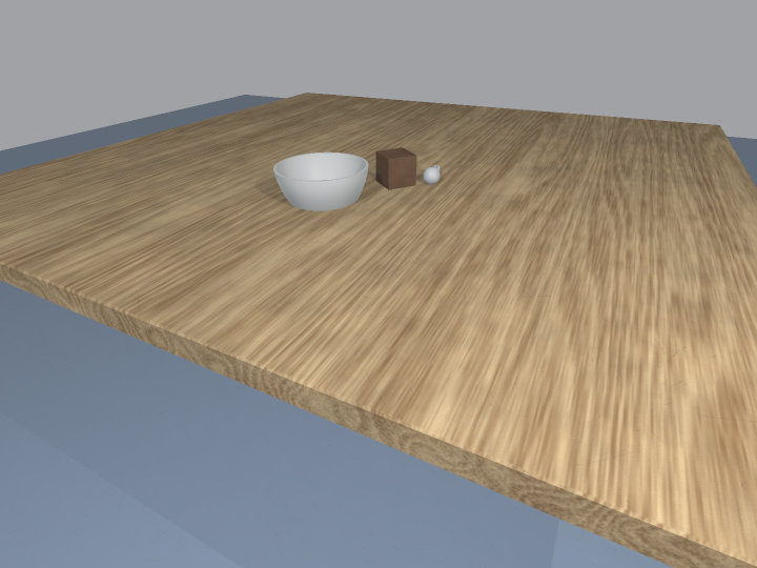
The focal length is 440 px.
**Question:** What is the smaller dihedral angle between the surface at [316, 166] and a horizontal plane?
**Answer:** 73 degrees

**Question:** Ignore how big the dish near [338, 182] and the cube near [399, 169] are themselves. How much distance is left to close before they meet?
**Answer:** 2.9 centimetres

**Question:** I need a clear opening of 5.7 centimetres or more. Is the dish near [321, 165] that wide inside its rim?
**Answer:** yes

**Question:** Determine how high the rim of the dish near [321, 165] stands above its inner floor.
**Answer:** 3.6 centimetres

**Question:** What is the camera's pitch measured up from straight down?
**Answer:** 58 degrees

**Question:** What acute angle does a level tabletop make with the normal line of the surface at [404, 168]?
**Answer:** 0 degrees

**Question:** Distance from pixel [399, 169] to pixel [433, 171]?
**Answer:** 5.0 centimetres

